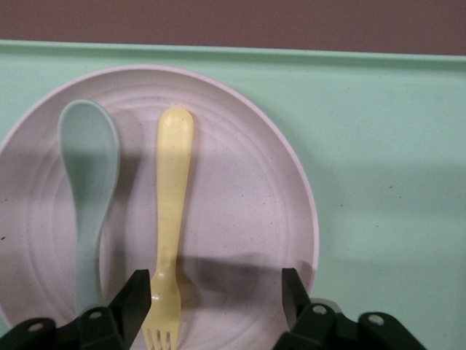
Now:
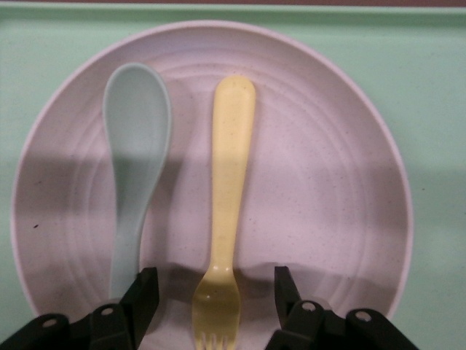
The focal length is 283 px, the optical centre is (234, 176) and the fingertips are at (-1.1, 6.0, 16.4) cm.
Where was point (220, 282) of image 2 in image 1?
[164, 285]
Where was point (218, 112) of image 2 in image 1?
[161, 139]
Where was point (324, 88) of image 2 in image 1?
[251, 119]
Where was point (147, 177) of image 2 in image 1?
[102, 195]
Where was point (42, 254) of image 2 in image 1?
[9, 263]
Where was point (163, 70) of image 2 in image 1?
[113, 102]
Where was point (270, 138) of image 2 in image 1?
[208, 161]
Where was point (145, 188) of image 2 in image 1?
[98, 205]
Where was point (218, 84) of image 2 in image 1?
[161, 115]
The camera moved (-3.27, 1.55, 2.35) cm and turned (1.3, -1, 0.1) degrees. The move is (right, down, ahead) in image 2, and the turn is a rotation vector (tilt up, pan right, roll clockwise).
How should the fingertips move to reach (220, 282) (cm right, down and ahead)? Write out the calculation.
In image 1: (164, 285)
Lens distortion: small
Without the rotation = (164, 285) rotated by (-1.3, 1, -0.1) degrees = (169, 292)
Parallax in x = 169 - 220 = -51 px
Pixels from centre = 169 - 234 = -65 px
Depth = (focal length · move right - pixels from centre · move ahead) / parallax = (283 · (-3.27) - (-65) · 2.35) / (-51) = (-925.41 - (-152.75)) / (-51) = -772.66 / (-51) = 15.2 cm
Right of the camera = (x - centre x) · depth / focal length = (220 - 234) · 15.2 / 283 = -0.8 cm
Down from the camera = (y - centre y) · depth / focal length = (282 - 176) · 15.2 / 283 = 5.7 cm
From the fingertips = (right, down, depth) - fingertips = (-0.8, 5.7, 15.2) - (-1.1, 6.0, 16.4) = (0.3, -0.3, -1.2) cm
Would closing now pinch that exact spot? yes
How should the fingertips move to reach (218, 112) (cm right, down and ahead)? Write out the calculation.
In image 1: (161, 139)
Lens distortion: small
Without the rotation = (161, 139) rotated by (-1.3, 1, -0.1) degrees = (166, 146)
Parallax in x = 166 - 218 = -52 px
Pixels from centre = 166 - 234 = -68 px
Depth = (focal length · move right - pixels from centre · move ahead) / parallax = (283 · (-3.27) - (-68) · 2.35) / (-52) = (-925.41 - (-159.8)) / (-52) = -765.61 / (-52) = 14.7 cm
Right of the camera = (x - centre x) · depth / focal length = (218 - 234) · 14.7 / 283 = -0.8 cm
Down from the camera = (y - centre y) · depth / focal length = (112 - 176) · 14.7 / 283 = -3.3 cm
From the fingertips = (right, down, depth) - fingertips = (-0.8, -3.3, 14.7) - (-1.1, 6.0, 16.4) = (0.3, -9.3, -1.7) cm
Would closing now pinch that exact spot? no
